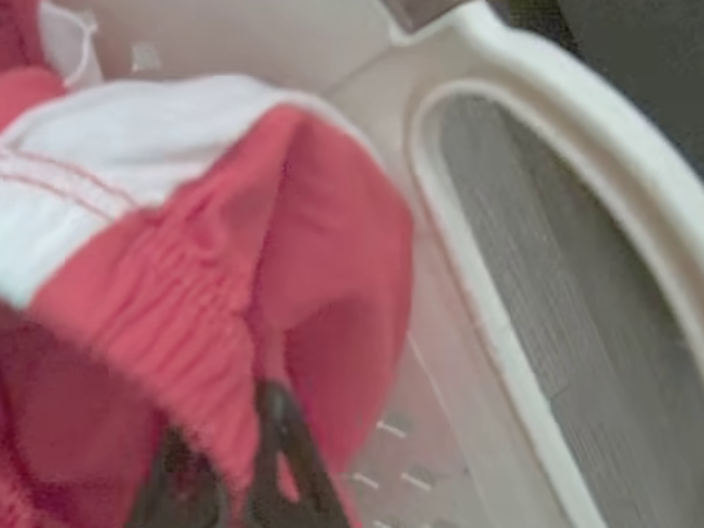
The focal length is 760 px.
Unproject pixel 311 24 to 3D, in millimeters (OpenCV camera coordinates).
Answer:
(-7, -40, 128)

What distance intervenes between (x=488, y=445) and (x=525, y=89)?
74 mm

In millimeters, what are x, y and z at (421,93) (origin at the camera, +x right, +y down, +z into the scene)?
(11, -27, 126)

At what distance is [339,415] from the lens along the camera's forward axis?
13.0 centimetres

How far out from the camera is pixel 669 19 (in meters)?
0.273

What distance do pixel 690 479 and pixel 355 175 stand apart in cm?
38.8

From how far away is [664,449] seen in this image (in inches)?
16.48

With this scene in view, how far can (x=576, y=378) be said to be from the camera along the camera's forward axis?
0.388m

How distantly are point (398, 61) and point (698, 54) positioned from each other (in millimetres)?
184

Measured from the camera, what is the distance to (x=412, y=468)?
0.169 m

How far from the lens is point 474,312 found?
0.146m

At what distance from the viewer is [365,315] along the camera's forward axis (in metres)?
0.120

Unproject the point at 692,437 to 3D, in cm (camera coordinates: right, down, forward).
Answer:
(18.6, 9.6, 43.5)

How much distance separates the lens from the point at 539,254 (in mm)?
390

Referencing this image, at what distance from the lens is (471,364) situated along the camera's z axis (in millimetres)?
150
